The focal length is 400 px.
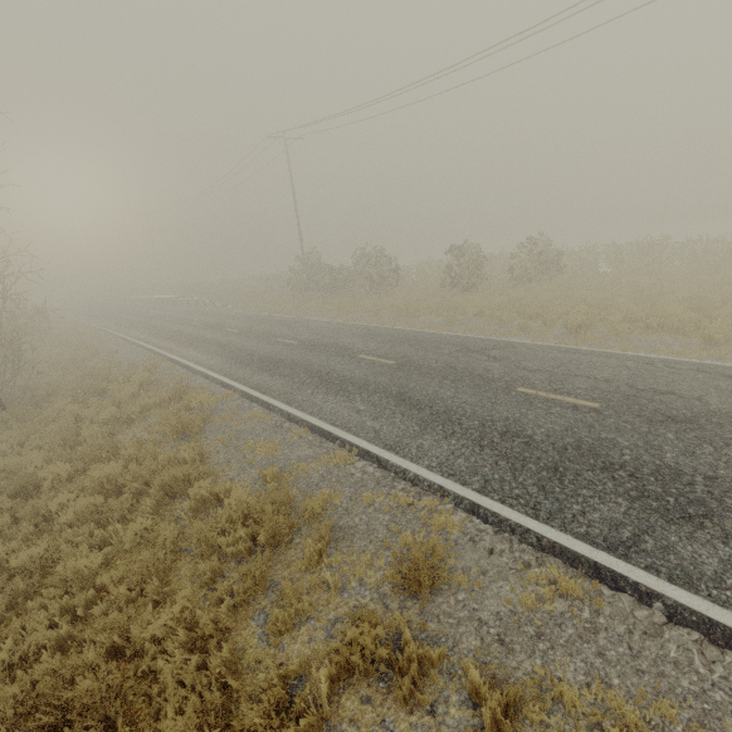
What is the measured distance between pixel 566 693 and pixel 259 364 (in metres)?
12.9

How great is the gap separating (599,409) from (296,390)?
25.0ft

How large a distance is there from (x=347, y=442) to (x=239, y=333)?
547 inches

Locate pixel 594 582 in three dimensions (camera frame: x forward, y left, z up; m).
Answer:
(4.62, -2.56, -2.43)

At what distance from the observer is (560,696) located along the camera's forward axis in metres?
3.75

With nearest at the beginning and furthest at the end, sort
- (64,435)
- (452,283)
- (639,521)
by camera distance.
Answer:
(639,521) < (64,435) < (452,283)

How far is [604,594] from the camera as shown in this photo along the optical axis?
4.62m

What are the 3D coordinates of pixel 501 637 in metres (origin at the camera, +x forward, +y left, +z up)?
(4.38, -1.43, -2.87)

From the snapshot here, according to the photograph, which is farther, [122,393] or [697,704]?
[122,393]

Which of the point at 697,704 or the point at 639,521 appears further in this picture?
the point at 639,521

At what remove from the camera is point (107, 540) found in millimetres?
7070

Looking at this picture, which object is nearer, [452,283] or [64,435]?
[64,435]

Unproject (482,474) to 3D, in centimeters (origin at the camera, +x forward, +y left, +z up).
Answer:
(673, -192, -179)

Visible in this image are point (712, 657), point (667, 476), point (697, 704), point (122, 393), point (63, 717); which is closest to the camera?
point (697, 704)

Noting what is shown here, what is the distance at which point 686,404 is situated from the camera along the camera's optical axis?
25.1 feet

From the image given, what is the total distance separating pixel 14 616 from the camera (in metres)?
5.52

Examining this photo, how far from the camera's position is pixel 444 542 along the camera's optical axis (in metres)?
5.73

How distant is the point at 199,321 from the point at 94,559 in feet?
74.9

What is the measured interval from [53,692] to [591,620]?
5673 millimetres

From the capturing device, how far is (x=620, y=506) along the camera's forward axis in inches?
219

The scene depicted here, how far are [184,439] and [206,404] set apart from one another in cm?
130

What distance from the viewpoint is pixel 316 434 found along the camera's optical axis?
9.32 m
